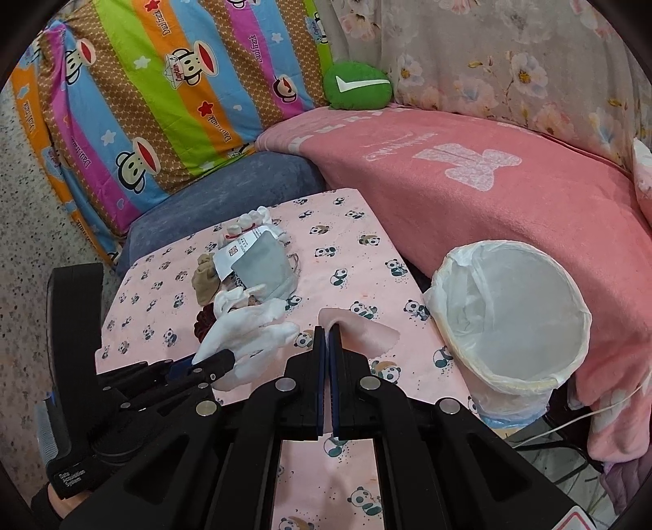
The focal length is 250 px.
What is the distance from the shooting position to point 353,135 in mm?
713

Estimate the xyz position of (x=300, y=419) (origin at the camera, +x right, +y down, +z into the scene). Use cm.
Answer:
(-0.8, 4.4, 6.7)

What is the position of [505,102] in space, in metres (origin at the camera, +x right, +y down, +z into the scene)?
(0.671, -0.647, 0.606)

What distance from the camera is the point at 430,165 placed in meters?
0.468

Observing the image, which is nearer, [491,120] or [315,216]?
[315,216]

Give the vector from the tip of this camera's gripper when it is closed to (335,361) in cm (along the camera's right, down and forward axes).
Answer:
(0.2, -0.3, -3.5)

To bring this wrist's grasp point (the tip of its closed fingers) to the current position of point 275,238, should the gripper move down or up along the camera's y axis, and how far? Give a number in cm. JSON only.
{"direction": "up", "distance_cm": 8.7}

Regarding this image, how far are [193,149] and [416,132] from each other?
2.753 ft

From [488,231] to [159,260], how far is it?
2.386 ft

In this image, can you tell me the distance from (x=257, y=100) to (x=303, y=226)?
0.814 m

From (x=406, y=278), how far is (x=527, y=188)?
34.5cm

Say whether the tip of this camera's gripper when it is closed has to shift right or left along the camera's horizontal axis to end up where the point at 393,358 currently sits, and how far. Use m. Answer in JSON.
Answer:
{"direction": "right", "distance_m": 0.072}

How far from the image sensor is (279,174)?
2.526 feet

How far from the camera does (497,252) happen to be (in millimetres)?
332

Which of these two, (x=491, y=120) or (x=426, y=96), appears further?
(x=426, y=96)

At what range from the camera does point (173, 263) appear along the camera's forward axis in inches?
19.81

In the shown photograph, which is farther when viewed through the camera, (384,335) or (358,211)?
(358,211)

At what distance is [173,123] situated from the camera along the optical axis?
0.706 meters

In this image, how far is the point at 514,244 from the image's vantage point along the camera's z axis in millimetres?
316

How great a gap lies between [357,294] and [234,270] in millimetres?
170

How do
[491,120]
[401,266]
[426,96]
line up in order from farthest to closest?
[426,96], [491,120], [401,266]

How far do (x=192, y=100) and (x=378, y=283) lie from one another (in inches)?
38.41

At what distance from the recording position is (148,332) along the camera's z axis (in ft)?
1.199

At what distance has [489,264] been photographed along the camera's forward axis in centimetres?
34.7

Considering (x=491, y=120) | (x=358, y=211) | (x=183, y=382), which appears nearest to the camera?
(x=183, y=382)

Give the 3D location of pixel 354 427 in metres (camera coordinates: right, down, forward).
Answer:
(0.008, 0.045, 0.065)

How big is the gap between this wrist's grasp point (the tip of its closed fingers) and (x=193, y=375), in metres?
0.088
